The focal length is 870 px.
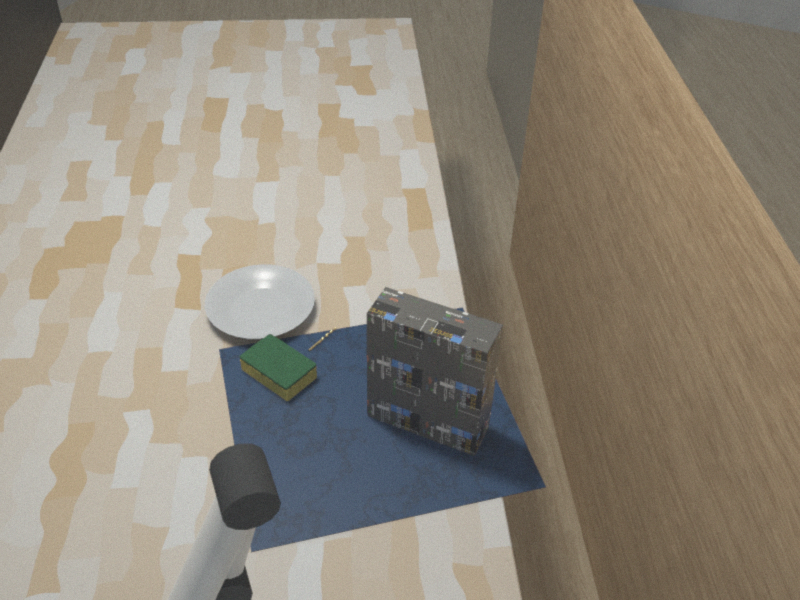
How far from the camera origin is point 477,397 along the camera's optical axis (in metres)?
1.170

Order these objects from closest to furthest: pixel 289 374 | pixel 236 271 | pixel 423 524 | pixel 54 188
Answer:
pixel 423 524, pixel 289 374, pixel 236 271, pixel 54 188

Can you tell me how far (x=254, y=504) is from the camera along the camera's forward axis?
0.785m

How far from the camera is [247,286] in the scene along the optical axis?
150.3 centimetres

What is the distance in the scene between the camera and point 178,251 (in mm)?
1580

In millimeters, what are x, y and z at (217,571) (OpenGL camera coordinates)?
(-170, -253, -810)

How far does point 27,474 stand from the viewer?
121.8cm

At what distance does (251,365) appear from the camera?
1335mm

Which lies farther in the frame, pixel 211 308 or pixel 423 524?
pixel 211 308

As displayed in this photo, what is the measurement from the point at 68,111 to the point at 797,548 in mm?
1655

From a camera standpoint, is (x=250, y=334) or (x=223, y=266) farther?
(x=223, y=266)

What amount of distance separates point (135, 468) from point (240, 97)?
1029 mm

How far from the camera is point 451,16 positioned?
4215mm

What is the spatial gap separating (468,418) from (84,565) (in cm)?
53.7

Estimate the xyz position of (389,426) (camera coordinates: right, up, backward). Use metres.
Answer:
(-0.016, -0.188, -1.291)

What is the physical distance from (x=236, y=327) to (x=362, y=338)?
0.681ft

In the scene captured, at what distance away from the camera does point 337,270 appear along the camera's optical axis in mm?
1550
